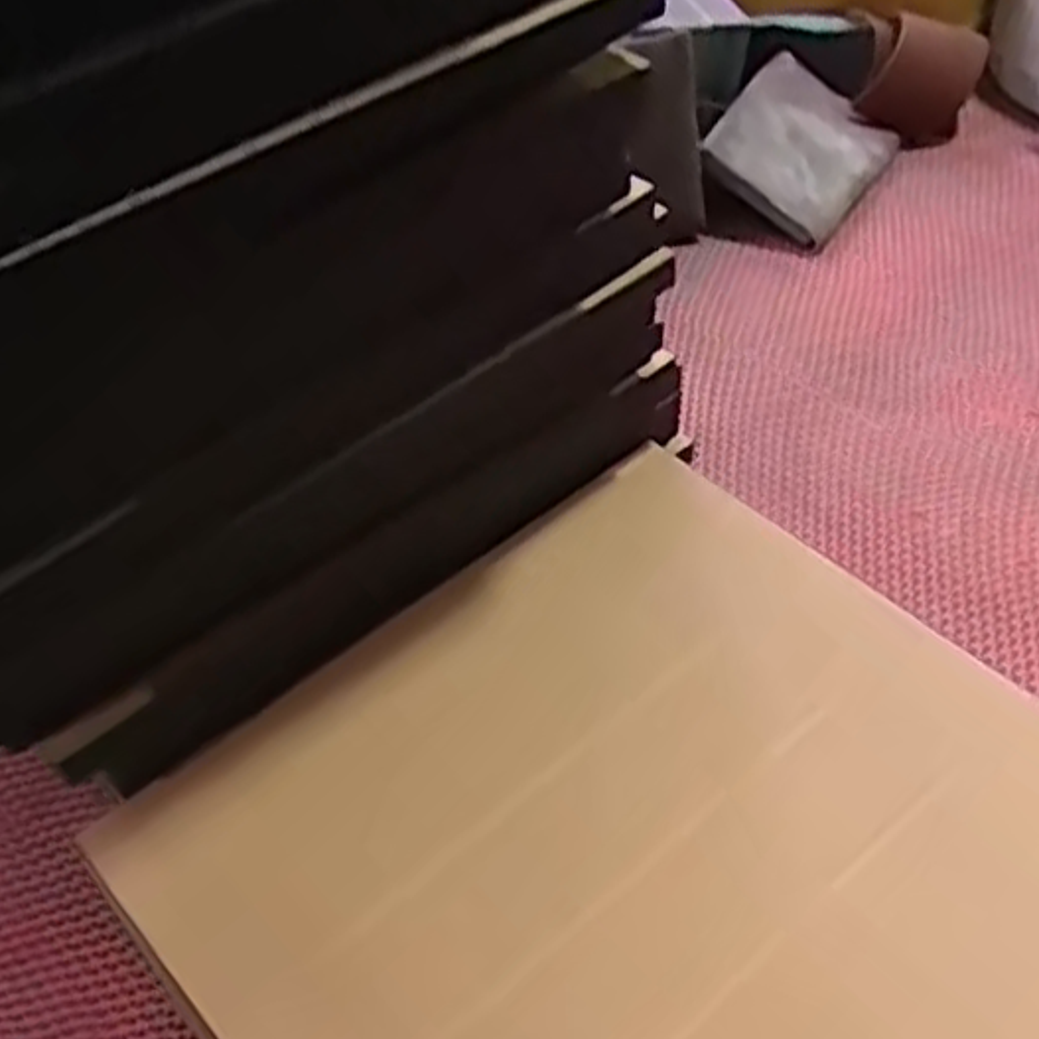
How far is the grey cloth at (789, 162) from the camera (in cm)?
71.8
